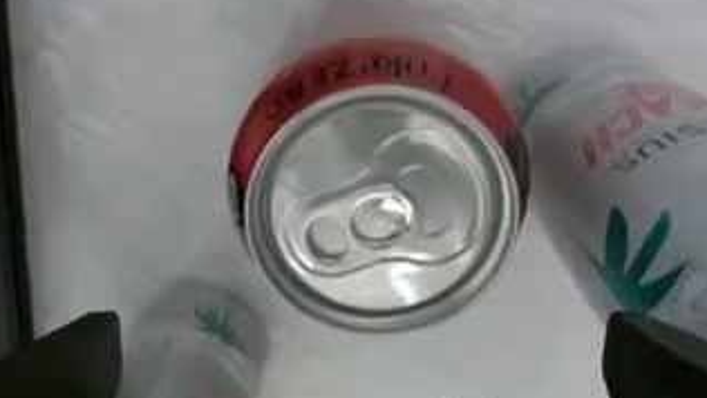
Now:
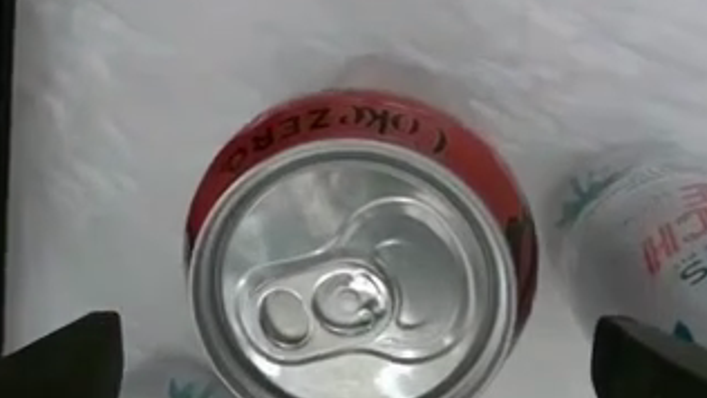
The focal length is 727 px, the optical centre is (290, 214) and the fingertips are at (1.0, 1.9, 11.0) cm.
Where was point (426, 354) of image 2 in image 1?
[445, 257]
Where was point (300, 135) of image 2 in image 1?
[329, 85]
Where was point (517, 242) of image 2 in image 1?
[515, 158]
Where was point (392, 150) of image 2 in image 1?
[409, 92]
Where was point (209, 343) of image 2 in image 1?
[264, 264]
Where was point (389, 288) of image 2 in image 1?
[414, 205]
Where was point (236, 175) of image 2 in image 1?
[277, 124]
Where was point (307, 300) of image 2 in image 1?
[346, 222]
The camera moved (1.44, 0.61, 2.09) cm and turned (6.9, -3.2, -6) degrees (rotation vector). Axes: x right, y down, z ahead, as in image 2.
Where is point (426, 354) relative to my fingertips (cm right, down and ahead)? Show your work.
In image 1: (445, 257)
Lens distortion: small
Without the rotation = (445, 257) rotated by (-6.9, 3.2, 6) degrees = (481, 366)
Parallax in x = 481 - 426 = 55 px
Pixels from centre = 481 - 290 = 191 px
Depth = (focal length * move right - pixels from centre * move ahead) / parallax = (727 * 1.44 - 191 * 2.09) / 55 = (1046.88 - 399.19) / 55 = 647.69 / 55 = 11.8 cm
Right of the camera = (x - centre x) * depth / focal length = (426 - 290) * 11.8 / 727 = 2.2 cm
Down from the camera = (y - centre y) * depth / focal length = (354 - 214) * 11.8 / 727 = 2.3 cm
From the fingertips = (right, down, depth) - fingertips = (2.2, 2.3, 11.8) - (1.0, 1.9, 11.0) = (1.2, 0.4, 0.8) cm
Is that point where the fingertips would close? maybe
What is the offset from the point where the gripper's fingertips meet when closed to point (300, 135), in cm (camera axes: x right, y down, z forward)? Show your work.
In image 1: (329, 85)
Lens distortion: small
Without the rotation = (329, 85) rotated by (-6.9, 3.2, 6) degrees = (378, 180)
Parallax in x = 378 - 300 = 78 px
Pixels from centre = 378 - 290 = 88 px
Depth = (focal length * move right - pixels from centre * move ahead) / parallax = (727 * 1.44 - 88 * 2.09) / 78 = (1046.88 - 183.92) / 78 = 862.96 / 78 = 11.1 cm
Right of the camera = (x - centre x) * depth / focal length = (300 - 290) * 11.1 / 727 = 0.2 cm
Down from the camera = (y - centre y) * depth / focal length = (135 - 214) * 11.1 / 727 = -1.2 cm
From the fingertips = (right, down, depth) - fingertips = (0.2, -1.2, 11.1) - (1.0, 1.9, 11.0) = (-0.8, -3.1, 0.1) cm
Is that point where the fingertips would close? no
